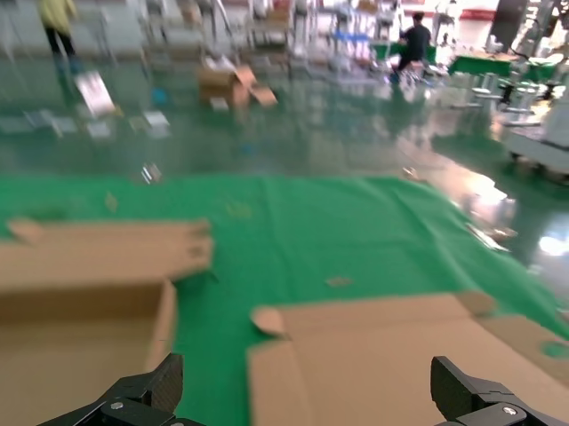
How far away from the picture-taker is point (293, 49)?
19.797 feet

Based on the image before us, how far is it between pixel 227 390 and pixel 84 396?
0.435 feet

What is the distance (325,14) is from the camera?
18.670 ft

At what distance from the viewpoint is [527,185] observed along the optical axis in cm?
272.1

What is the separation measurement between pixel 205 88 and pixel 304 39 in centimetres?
255.7

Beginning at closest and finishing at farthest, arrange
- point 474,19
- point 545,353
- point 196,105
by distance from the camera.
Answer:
point 545,353, point 196,105, point 474,19

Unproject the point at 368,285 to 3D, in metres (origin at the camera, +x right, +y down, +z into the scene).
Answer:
(0.115, 0.099, 0.490)

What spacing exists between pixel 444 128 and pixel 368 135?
3.415 ft

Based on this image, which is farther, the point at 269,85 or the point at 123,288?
the point at 269,85

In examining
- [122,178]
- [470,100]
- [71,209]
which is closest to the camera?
[71,209]

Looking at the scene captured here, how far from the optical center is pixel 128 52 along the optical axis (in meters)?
6.01

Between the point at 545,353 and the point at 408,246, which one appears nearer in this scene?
the point at 545,353

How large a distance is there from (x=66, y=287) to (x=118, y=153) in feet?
8.99

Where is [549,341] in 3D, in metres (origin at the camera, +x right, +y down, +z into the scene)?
(0.280, 0.134, 0.367)

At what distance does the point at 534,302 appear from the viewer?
0.47 meters

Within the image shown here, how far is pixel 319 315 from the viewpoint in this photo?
16.86 inches

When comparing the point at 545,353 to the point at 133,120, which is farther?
the point at 133,120

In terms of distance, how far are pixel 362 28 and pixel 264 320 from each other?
20.789 feet

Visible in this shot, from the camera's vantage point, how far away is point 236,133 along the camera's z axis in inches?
134.53

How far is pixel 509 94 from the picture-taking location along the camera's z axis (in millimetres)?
3765

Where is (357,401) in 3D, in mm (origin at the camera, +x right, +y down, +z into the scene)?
(61, 160, 296)

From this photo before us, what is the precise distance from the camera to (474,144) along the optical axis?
354.8 centimetres

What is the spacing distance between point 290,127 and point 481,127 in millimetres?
2250
